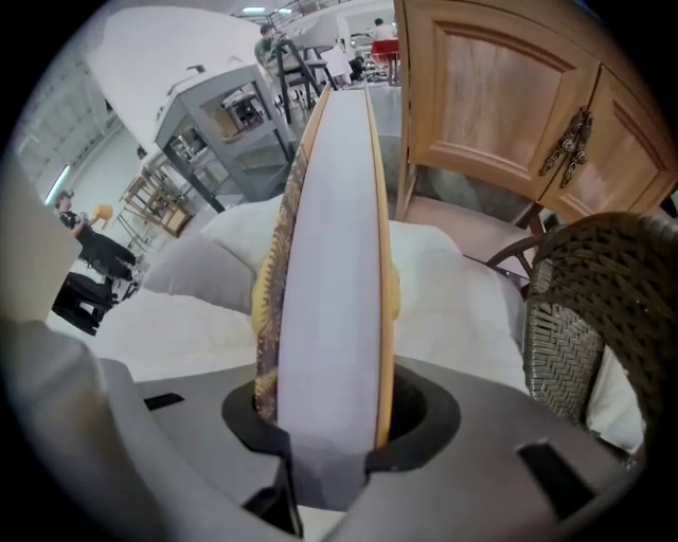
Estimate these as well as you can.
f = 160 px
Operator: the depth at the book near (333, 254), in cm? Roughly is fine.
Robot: 8
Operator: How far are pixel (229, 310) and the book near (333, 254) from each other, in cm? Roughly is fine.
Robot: 41
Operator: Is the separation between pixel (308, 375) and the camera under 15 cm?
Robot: yes
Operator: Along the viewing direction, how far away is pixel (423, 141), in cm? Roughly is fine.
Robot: 23
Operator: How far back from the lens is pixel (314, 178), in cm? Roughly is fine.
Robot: 9
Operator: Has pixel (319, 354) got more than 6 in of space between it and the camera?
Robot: no
